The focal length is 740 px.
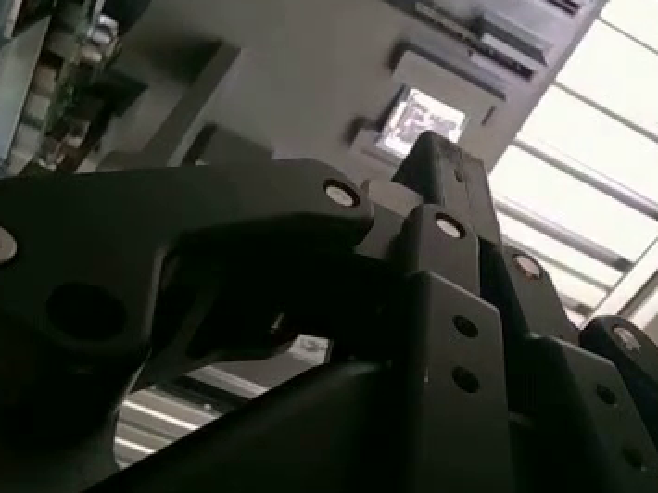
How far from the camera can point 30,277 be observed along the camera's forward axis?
2.89 inches

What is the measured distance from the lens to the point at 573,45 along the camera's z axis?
340mm

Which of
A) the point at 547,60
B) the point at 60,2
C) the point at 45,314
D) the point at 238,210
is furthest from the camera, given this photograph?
the point at 60,2

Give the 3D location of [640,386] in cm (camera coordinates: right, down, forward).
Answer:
(4.5, 2.0, 10.3)

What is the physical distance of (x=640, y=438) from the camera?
0.084 meters

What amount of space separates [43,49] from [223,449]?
36.0 centimetres

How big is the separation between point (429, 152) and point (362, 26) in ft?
0.702

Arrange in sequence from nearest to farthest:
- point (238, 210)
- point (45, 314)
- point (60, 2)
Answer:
point (45, 314), point (238, 210), point (60, 2)

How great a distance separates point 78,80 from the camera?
0.309m

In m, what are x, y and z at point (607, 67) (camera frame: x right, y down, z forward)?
(0.140, -0.090, 0.350)

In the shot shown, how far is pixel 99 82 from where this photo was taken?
365 mm

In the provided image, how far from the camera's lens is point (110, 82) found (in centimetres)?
37.1

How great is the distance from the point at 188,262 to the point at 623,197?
352mm

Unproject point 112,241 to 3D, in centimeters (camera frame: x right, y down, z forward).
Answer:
(-2.3, -0.1, 8.2)

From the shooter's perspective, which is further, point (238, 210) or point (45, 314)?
point (238, 210)

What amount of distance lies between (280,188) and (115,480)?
0.161 ft

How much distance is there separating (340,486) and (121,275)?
31 millimetres

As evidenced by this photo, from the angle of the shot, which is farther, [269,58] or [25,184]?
[269,58]

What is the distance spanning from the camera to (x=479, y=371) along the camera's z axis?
84 millimetres

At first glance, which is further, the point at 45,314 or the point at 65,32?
the point at 65,32

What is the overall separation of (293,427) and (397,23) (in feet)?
0.968

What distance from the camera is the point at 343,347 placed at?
0.366 feet

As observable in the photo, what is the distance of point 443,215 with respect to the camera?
0.121m
